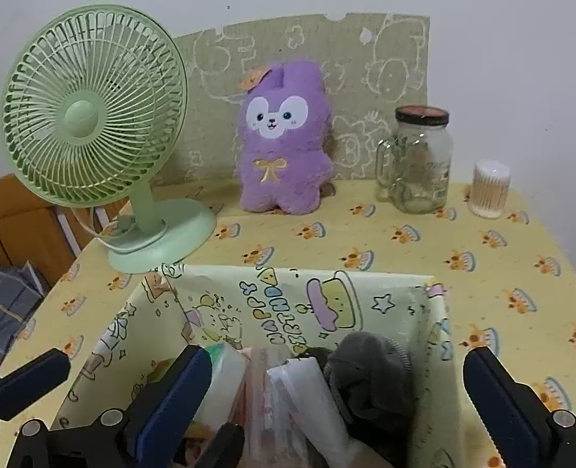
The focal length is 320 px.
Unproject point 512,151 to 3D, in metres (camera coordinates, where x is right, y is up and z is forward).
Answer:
(0.376, 0.151, 0.445)

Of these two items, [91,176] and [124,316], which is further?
[91,176]

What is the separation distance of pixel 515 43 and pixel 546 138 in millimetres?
179

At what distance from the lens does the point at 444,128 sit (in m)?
0.36

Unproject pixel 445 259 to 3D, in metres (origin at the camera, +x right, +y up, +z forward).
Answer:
(0.175, -0.027, 0.331)

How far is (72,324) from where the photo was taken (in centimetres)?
32.0

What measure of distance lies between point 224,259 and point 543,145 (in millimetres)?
552

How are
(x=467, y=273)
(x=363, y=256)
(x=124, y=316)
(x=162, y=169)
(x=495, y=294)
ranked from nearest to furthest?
(x=124, y=316)
(x=495, y=294)
(x=467, y=273)
(x=363, y=256)
(x=162, y=169)

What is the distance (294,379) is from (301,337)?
0.07 metres

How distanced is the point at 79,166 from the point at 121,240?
6.55 inches

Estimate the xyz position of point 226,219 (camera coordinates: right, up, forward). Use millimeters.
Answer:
(-91, 23, 477)

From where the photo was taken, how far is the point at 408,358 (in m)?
0.19

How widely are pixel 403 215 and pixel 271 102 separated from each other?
23.9 centimetres

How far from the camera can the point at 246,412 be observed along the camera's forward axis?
0.16 meters

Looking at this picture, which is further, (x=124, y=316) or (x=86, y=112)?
(x=86, y=112)

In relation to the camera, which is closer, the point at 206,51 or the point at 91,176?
the point at 91,176

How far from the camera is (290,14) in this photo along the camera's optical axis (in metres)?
0.41

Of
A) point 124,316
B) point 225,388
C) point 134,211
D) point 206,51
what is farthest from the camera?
point 206,51

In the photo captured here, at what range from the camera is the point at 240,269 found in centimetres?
20.5

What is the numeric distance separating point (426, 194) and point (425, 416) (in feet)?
1.09

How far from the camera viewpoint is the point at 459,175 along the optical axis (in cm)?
49.1

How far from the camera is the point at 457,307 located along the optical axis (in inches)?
10.65

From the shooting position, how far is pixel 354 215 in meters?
0.43
